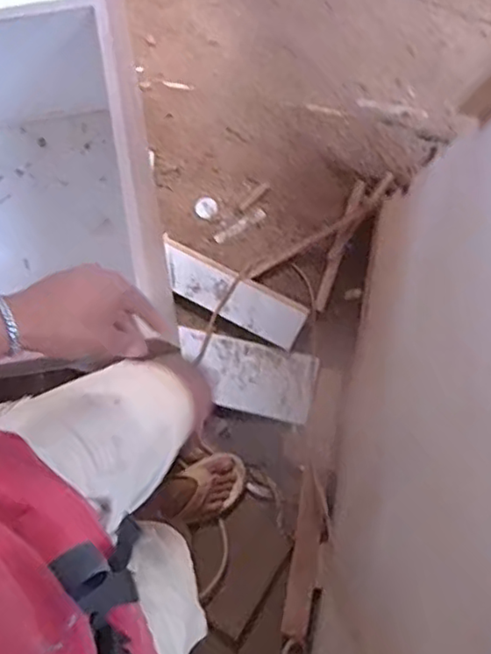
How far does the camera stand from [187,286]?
143.2 centimetres

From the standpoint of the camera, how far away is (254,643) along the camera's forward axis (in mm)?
1371

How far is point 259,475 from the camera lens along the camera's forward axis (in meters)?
1.41

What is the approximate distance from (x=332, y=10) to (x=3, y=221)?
3.280 feet

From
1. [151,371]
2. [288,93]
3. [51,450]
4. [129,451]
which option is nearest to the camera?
[51,450]

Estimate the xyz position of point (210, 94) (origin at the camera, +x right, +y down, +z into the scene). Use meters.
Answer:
(-0.092, -0.604, 1.551)

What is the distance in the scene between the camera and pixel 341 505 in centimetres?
139.9

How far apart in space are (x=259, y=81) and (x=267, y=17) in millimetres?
180

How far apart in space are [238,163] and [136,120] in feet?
0.91

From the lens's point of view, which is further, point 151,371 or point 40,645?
point 151,371

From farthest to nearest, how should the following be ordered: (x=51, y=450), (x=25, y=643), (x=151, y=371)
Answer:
(x=151, y=371) > (x=51, y=450) > (x=25, y=643)

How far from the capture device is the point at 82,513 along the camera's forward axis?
51.1 centimetres

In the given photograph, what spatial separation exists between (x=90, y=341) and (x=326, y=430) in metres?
0.99

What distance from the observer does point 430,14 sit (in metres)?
1.56

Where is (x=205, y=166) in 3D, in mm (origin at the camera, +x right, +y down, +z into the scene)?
(-102, -403, 1511)

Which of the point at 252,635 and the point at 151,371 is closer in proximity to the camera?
the point at 151,371

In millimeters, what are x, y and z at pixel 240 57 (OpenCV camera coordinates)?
(-15, -707, 1565)

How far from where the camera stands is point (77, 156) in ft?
4.73

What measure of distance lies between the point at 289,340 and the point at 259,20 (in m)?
0.85

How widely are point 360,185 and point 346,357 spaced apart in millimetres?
418

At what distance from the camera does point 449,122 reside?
1.50m

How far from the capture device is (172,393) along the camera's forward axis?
719mm

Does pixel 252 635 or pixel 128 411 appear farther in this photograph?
pixel 252 635
